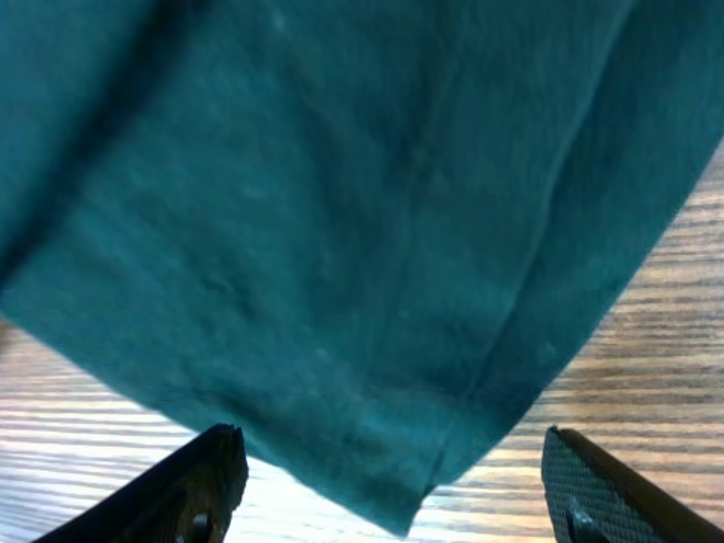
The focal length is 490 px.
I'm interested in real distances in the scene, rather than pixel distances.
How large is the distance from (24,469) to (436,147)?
0.237 m

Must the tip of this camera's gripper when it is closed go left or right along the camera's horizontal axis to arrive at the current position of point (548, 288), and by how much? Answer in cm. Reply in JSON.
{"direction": "right", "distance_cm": 2.7}

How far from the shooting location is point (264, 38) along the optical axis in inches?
3.22

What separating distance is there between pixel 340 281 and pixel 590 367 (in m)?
0.052

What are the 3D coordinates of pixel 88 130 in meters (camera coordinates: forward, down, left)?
(0.104, -0.029, 0.056)

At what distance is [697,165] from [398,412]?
0.256ft

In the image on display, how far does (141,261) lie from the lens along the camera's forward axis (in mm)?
120

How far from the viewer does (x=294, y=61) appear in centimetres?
8.2

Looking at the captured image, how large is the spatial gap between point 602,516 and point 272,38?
0.092m

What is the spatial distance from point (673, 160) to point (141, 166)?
0.099m

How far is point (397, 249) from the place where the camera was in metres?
0.093

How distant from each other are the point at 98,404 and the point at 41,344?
0.026 m

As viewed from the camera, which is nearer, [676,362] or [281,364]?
[676,362]

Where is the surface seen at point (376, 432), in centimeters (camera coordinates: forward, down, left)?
(12.0, 4.0, -0.4)

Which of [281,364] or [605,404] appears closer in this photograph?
[605,404]

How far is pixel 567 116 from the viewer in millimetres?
70

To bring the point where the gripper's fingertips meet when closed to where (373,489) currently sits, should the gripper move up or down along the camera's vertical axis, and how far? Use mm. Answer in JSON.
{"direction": "down", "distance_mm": 24}

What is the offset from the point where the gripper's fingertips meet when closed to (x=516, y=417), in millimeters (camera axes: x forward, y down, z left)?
(8, -3, -27)

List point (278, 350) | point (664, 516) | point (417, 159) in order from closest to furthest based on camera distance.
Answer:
point (664, 516) < point (417, 159) < point (278, 350)

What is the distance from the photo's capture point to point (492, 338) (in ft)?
0.310

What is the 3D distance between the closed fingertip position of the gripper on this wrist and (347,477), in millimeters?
44

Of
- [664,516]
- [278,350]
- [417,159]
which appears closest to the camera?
[664,516]

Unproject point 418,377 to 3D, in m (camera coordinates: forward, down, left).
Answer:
(0.106, 0.023, -0.012)

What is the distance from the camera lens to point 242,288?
0.112 m

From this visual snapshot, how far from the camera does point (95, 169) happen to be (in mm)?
110

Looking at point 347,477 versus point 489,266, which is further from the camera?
point 347,477

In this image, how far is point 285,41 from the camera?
0.081 metres
